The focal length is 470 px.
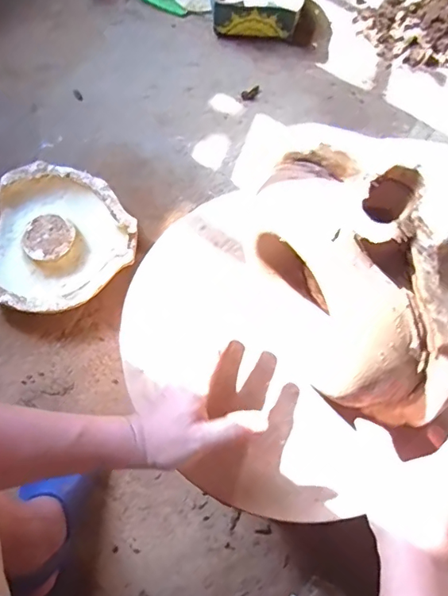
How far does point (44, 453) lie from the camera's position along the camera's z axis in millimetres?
377

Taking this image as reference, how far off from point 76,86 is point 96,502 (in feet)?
2.83

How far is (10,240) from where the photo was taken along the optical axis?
87.4cm

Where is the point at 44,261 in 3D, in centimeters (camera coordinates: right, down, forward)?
(-32.8, -6.5, 83.9)

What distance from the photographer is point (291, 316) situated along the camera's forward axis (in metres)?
0.56

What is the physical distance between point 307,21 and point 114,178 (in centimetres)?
59.7

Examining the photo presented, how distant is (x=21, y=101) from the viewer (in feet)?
3.39

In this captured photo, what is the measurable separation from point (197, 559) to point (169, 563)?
0.04m

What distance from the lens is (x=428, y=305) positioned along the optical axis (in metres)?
0.35

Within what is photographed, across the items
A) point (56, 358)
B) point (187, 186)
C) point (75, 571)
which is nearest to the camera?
point (75, 571)

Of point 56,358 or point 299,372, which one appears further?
point 56,358

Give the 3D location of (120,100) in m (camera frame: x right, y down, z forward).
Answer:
(-0.226, -0.421, 1.036)

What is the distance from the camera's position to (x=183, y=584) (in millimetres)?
689

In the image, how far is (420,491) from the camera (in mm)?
410

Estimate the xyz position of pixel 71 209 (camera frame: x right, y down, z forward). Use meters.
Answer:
(-0.291, -0.165, 0.885)

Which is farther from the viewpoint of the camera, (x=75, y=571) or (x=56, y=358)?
(x=56, y=358)

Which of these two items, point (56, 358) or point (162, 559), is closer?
point (162, 559)

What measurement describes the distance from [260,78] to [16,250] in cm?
65.2

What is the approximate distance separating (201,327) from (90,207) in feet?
1.43

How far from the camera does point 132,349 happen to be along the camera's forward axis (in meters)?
0.54

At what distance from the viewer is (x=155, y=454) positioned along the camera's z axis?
1.367 feet

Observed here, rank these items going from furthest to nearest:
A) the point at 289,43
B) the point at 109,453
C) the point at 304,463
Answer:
the point at 289,43 → the point at 304,463 → the point at 109,453

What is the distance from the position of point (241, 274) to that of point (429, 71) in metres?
0.81
